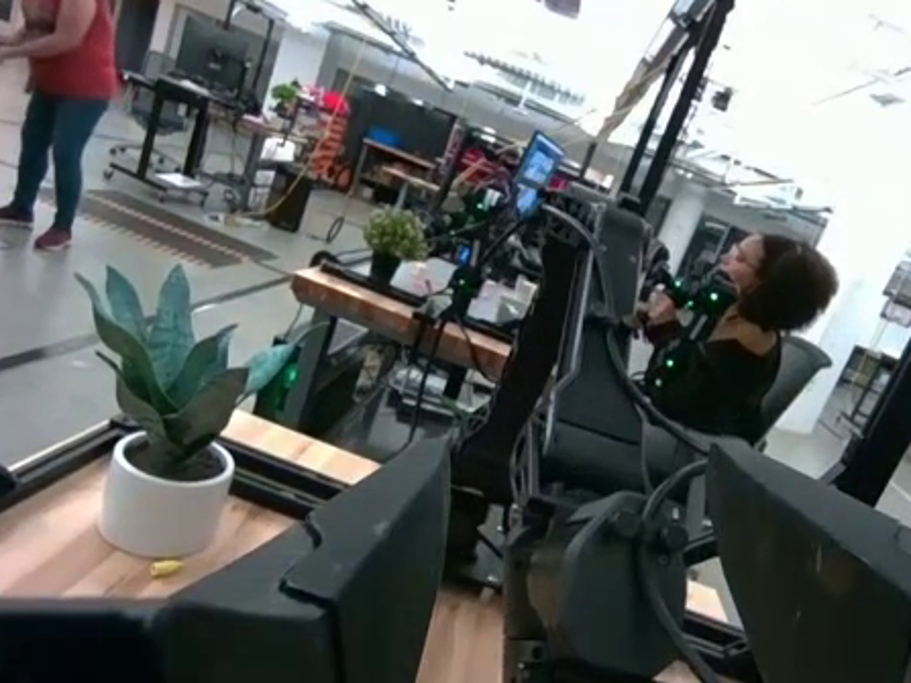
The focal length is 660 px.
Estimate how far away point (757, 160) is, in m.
4.854
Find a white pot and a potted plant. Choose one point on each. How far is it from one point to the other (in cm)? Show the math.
White pot: at (162, 514), depth ≈ 56.8 cm
Potted plant: at (180, 392), depth ≈ 55.2 cm
Gap in the image plane ≈ 11.0 cm
Depth gap = 56.8 − 55.2 = 1.6 cm
Straight-line distance = √(gap in the image plane² + depth gap²) = √(11.0² + 1.6²) = 11.1 cm
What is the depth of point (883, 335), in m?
4.695
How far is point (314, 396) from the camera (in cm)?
208.1
